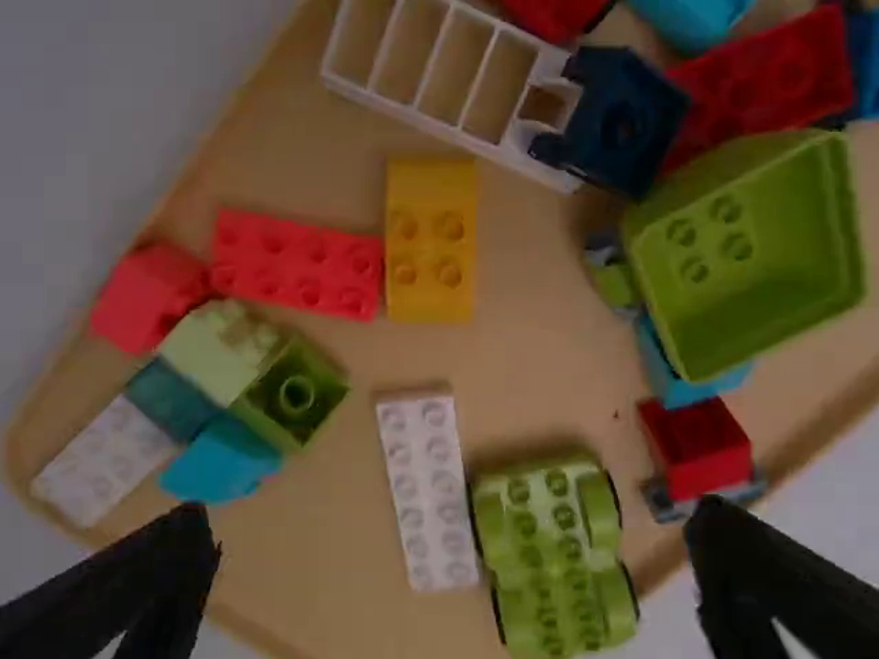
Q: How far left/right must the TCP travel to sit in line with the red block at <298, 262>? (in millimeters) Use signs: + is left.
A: 57
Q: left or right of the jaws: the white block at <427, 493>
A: left
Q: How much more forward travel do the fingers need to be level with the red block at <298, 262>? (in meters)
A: 0.121
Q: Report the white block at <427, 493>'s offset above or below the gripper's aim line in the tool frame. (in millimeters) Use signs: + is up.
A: -94
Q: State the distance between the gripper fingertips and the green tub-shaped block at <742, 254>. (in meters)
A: 0.139
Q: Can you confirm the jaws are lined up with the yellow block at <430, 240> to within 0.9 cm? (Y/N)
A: N.
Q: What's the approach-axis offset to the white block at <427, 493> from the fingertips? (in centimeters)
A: 11.1
